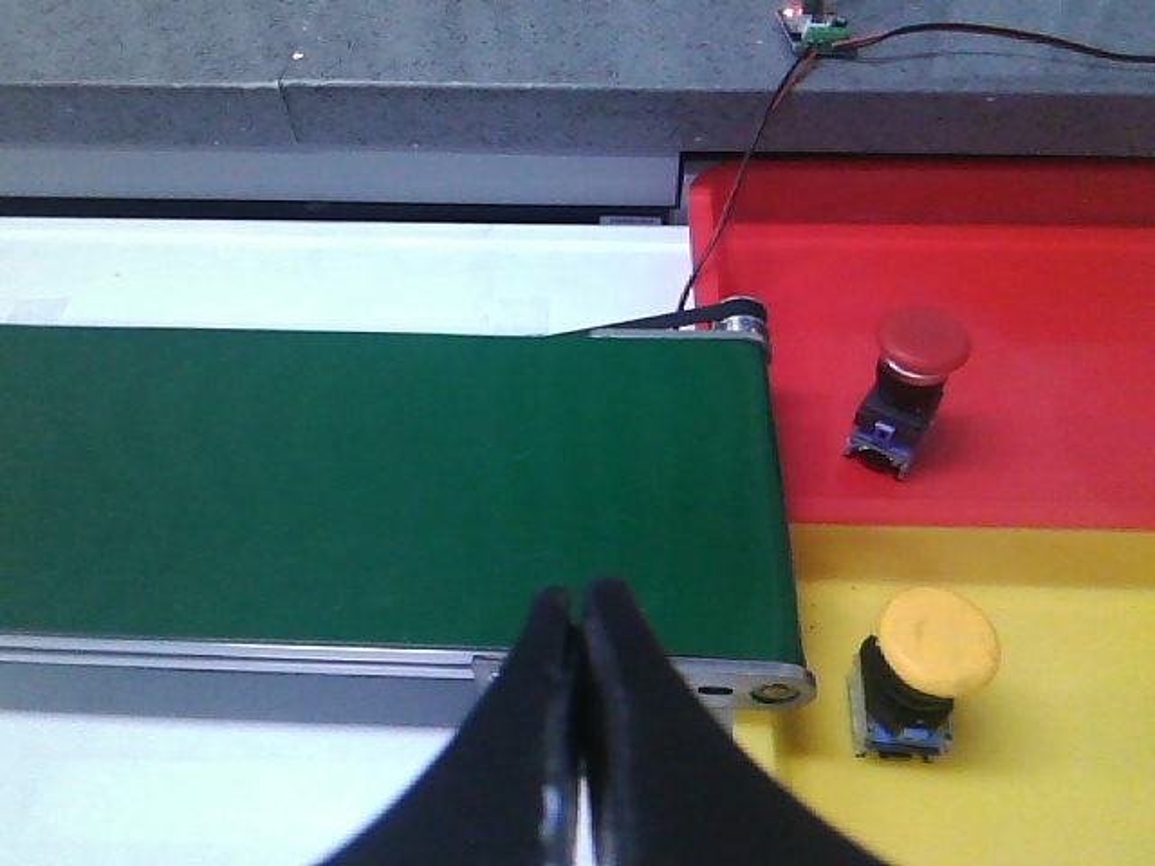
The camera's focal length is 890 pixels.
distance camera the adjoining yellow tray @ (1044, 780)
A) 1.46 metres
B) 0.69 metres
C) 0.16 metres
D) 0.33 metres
D)
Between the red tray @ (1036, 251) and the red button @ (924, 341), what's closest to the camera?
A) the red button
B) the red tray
A)
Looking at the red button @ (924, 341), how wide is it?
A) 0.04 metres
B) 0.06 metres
A)
